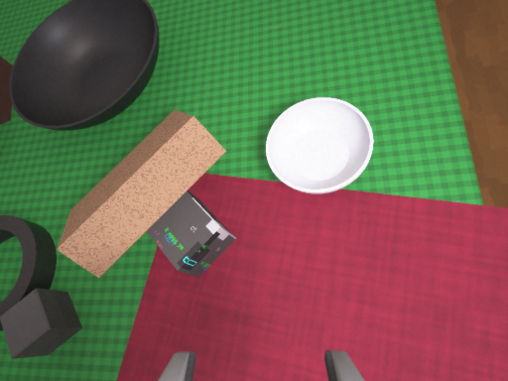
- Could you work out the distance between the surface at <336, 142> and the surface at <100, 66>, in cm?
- 29 centimeters
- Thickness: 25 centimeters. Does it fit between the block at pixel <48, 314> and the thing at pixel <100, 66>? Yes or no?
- no
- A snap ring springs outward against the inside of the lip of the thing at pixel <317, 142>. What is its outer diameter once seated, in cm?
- 8 centimeters
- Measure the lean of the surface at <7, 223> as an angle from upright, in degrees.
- 90°
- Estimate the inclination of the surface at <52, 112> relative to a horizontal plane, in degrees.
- 44°
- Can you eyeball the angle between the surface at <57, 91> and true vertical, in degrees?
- 54°
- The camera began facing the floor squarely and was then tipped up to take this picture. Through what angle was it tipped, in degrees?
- 26°
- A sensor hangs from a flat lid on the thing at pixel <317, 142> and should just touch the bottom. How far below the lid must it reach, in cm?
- 2 centimeters
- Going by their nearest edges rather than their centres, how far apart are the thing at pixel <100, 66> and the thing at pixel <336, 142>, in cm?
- 13 centimeters
